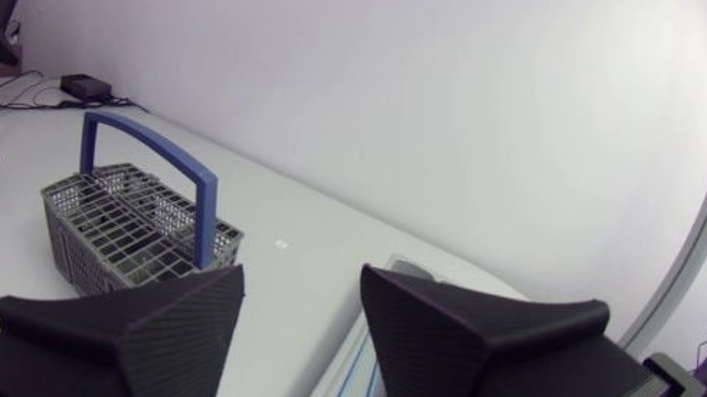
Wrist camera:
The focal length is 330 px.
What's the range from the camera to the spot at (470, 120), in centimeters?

67.1 cm

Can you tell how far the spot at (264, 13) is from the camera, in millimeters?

711 mm

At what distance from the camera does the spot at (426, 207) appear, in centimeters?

75.9 cm

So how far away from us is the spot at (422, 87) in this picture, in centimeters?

67.7 cm

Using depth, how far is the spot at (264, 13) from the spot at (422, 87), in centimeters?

43.5 cm

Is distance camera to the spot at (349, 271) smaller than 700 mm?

yes

